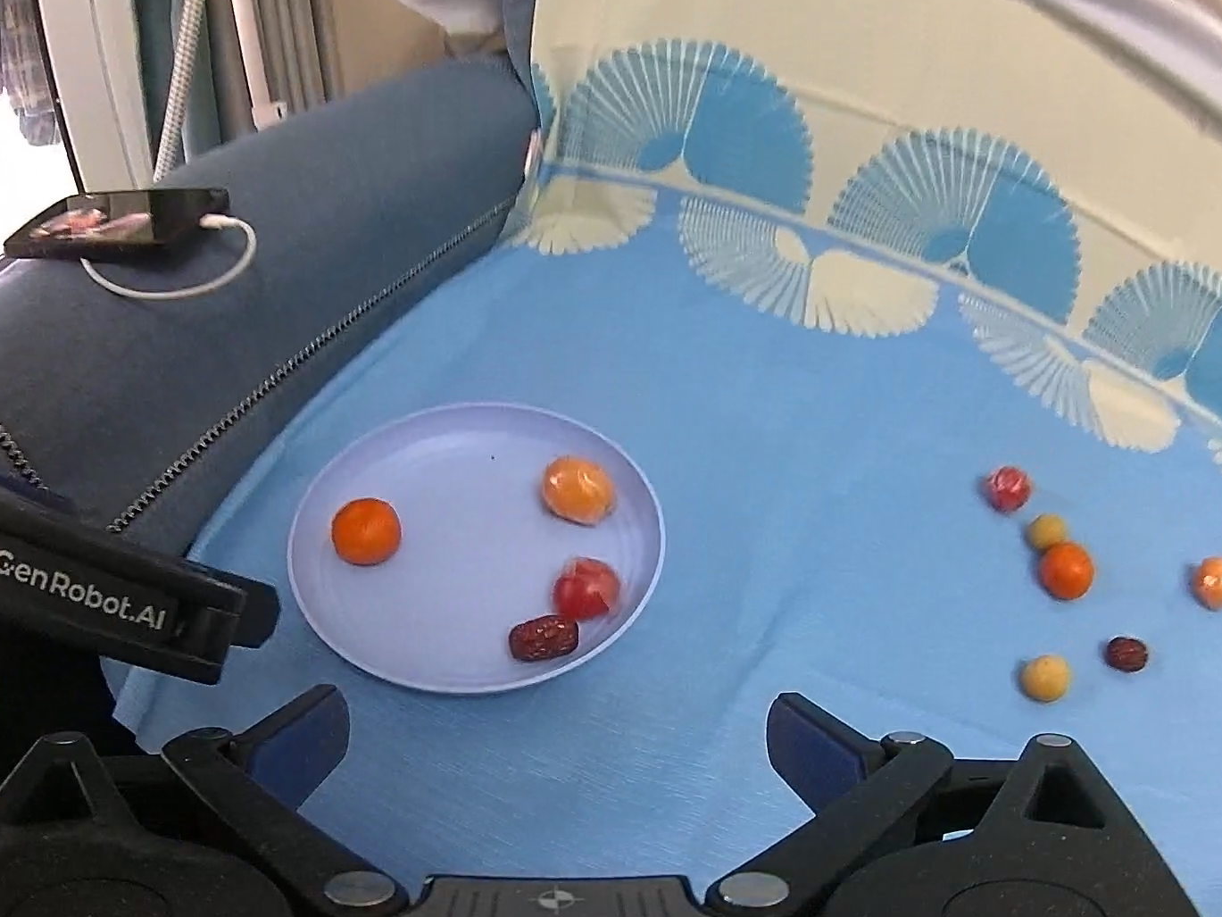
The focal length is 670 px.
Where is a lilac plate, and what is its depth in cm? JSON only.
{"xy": [395, 655], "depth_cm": 31.6}
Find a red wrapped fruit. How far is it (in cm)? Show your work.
Pixel: (585, 588)
Edges: (552, 589), (620, 589)
Span in the image = 620 − 552 = 68 px
Physical span ≈ 3.3 cm
Depth = focal length × physical span ÷ span in the image = 670 × 3.3 ÷ 68 = 32.5 cm
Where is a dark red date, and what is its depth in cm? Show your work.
Pixel: (544, 639)
Edges: (509, 648), (579, 629)
Span in the image = √((579 − 509)² + (648 − 629)²) = 73 px
Physical span ≈ 3.4 cm
Depth = focal length × physical span ÷ span in the image = 670 × 3.4 ÷ 73 = 31.2 cm
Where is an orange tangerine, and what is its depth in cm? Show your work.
Pixel: (366, 530)
Edges: (365, 498), (365, 565)
Span in the image = 565 − 498 = 67 px
Physical span ≈ 3.5 cm
Depth = focal length × physical span ÷ span in the image = 670 × 3.5 ÷ 67 = 35.0 cm
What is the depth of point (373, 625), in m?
0.33
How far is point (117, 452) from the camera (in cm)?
29.7
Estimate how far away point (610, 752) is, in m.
0.29
